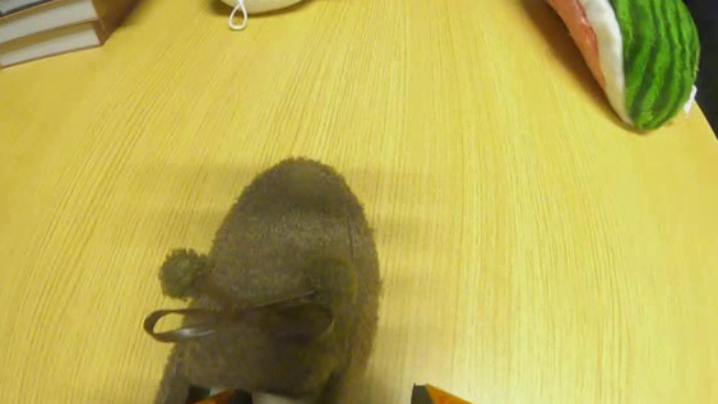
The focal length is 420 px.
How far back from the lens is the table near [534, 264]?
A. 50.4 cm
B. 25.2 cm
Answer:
B. 25.2 cm
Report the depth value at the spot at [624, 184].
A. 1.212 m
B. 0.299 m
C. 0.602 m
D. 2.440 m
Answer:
B. 0.299 m
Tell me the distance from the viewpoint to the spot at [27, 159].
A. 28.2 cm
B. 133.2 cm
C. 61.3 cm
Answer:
A. 28.2 cm
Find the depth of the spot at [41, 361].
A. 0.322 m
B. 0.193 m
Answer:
B. 0.193 m
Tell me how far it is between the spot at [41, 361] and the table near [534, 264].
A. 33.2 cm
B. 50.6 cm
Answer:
A. 33.2 cm
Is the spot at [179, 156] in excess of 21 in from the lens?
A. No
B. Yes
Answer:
A. No
